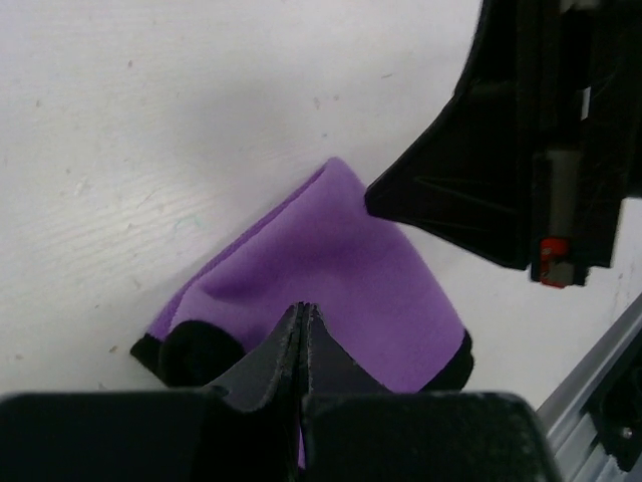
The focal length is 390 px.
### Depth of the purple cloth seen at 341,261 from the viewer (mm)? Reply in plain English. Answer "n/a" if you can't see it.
The purple cloth seen at 341,261 appears at a camera distance of 206 millimeters.

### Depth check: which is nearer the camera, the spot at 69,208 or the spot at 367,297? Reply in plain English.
Looking at the spot at 69,208 and the spot at 367,297, the camera sits closer to the spot at 69,208.

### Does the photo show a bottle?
no

